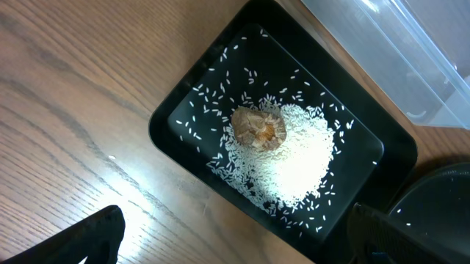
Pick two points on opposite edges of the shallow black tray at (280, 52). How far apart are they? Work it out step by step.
True size: about 28.1 cm
Edges: (198, 61), (384, 209)
Size in pixels = sqrt((384 - 198)^2 + (209 - 61)^2) = 238 px
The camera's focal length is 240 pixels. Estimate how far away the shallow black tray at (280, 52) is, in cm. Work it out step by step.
Distance = focal length * true size / size in pixels = 240 * 28.1 / 238 = 28.3 cm
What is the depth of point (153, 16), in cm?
25.3
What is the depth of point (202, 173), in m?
0.260
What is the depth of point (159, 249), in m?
0.262
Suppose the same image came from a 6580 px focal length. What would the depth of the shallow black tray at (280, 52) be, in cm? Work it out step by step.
Distance = focal length * true size / size in pixels = 6580 * 28.1 / 238 = 776.9 cm
